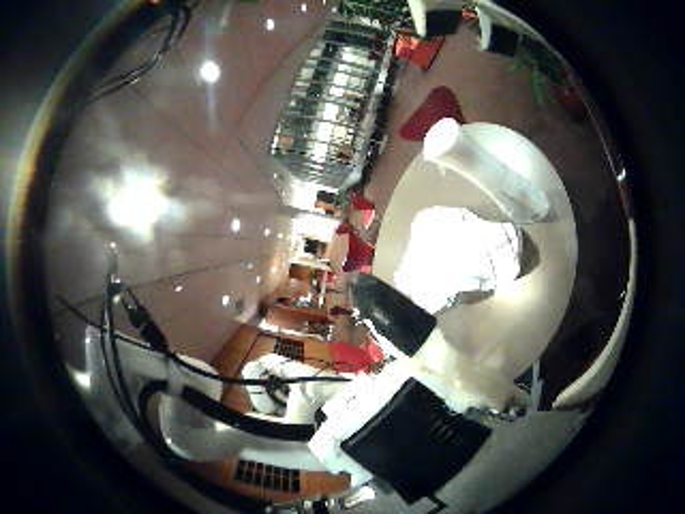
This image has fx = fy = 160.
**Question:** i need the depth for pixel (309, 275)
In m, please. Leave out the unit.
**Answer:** 6.72

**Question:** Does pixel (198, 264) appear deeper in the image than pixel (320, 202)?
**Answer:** Nope.

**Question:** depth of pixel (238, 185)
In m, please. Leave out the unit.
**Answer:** 2.91

